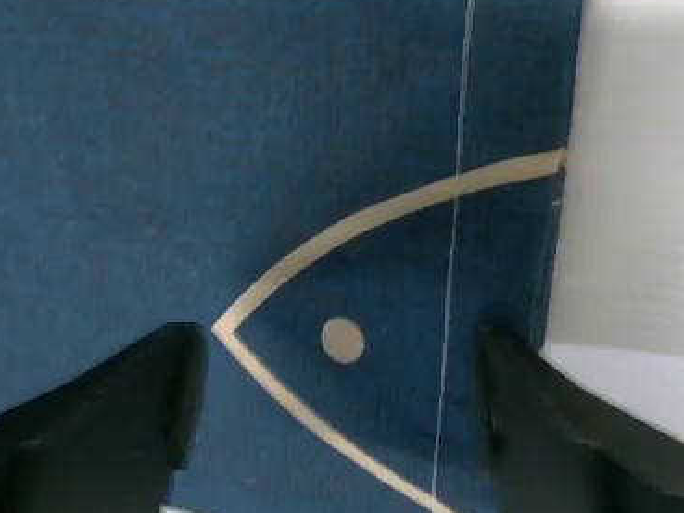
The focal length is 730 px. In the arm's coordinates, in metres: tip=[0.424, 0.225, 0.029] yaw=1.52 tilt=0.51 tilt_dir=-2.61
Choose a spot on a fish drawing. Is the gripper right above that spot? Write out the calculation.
Fish drawing: at (342, 343)
Going straight down, the gripper lands at: (348, 317)
Error right in the picture ≈ -0.002 m
Error up in the picture ≈ -0.007 m
Picture right, in the arm's axes = (cos(yaw), sin(yaw)) = (cos(1.52), sin(1.52)) = (0.051, 0.999)
Picture up, in the arm's axes = (-sin(yaw), cos(yaw)) = (-0.999, 0.051)
Move = error right · picture right + error up · picture up = -0.002 · (0.051, 0.999) + (-0.007) · (-0.999, 0.051) = (0.007, -0.002) m
Goal = tip + move = (0.424, 0.225) + (0.007, -0.002) = (0.431, 0.223) m
Distance to move = √(0.007² + (-0.002)²) = 0.007 m
Lined up (within 0.02 m)? 0.007 < 0.02, so yes
